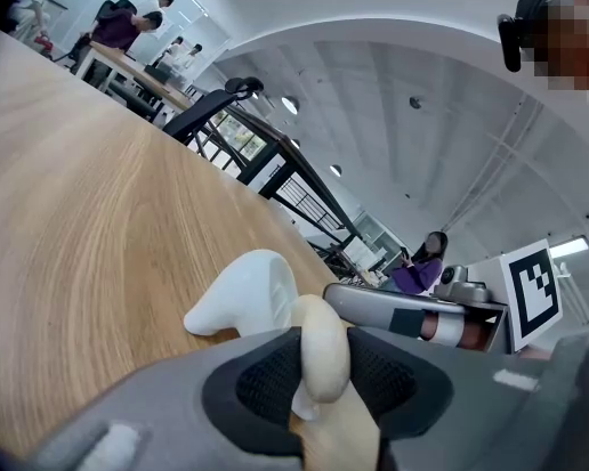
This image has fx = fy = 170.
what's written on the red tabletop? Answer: the tabletop is light brown wood grain, not red, and i don't see any writing on it
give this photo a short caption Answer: gripper holding a pale, rounded object over a table
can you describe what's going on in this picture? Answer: a gripper with dark fingertips is pinching a smooth, cream-coloured object at a wooden table, with a glossy white curved item just behind it. the view is tilted, showing a big room with a high white ceiling, round lights and some people in the background. off to the right there's a device with a black and white square marker on it.
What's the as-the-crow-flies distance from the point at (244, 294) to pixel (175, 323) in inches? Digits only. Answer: 2.5
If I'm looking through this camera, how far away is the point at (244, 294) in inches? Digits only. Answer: 4.5
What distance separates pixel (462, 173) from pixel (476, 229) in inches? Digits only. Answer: 68.3
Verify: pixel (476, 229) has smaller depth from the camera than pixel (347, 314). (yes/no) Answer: no
